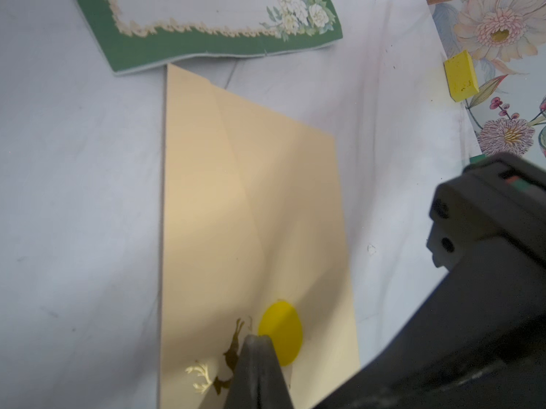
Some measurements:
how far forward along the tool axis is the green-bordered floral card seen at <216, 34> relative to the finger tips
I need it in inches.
2.9in.
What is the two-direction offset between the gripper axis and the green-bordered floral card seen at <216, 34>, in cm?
Move the gripper 2.0cm to the left and 10.6cm up.
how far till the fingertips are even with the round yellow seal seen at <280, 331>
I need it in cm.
Approx. 1.0cm.
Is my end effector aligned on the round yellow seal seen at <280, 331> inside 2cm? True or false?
True.
